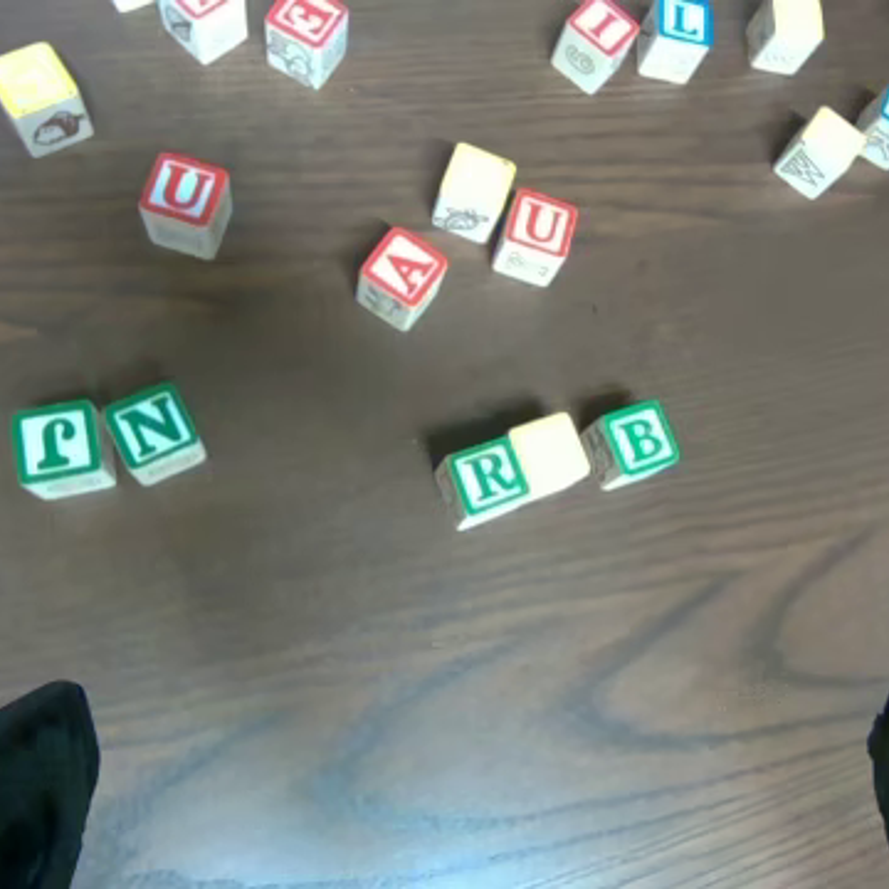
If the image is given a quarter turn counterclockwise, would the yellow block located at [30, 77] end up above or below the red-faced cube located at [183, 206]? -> below
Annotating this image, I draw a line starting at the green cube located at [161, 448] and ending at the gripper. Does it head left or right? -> right
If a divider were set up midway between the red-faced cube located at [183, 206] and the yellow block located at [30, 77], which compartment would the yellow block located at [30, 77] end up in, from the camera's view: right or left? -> left
